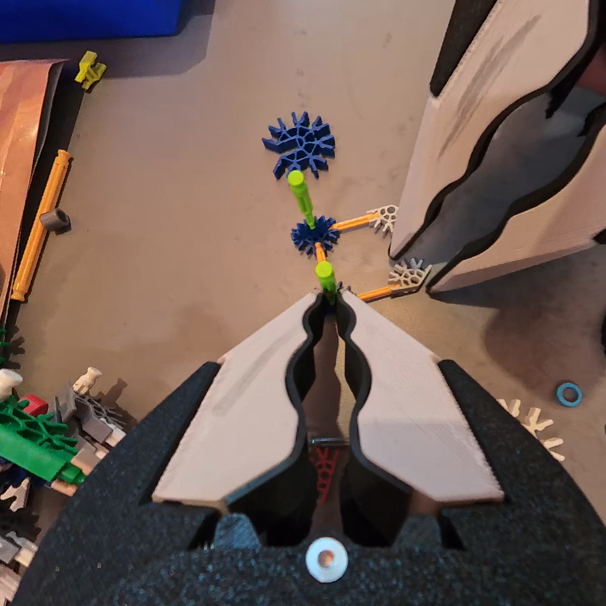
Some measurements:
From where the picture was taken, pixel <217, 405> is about 8 centimeters away.
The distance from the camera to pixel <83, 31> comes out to 24 centimeters.
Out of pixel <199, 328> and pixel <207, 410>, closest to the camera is pixel <207, 410>.
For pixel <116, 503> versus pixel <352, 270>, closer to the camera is pixel <116, 503>.
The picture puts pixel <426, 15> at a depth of 20 centimeters.
